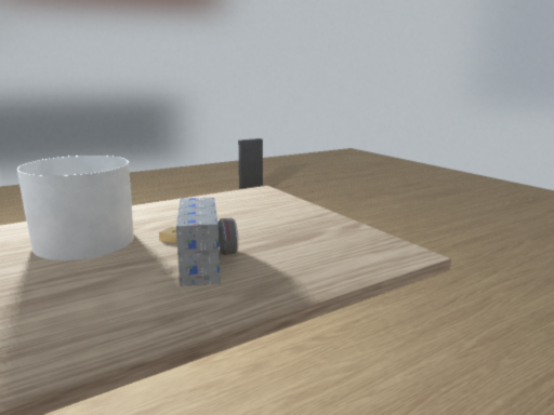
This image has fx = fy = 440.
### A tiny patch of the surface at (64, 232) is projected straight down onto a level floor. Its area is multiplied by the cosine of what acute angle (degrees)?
89

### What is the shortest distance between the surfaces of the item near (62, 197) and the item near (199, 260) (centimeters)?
13.8

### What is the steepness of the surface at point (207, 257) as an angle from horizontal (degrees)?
90

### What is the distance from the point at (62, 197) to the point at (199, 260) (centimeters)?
34.3

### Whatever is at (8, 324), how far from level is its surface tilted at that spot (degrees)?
0

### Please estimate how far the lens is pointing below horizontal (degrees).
17

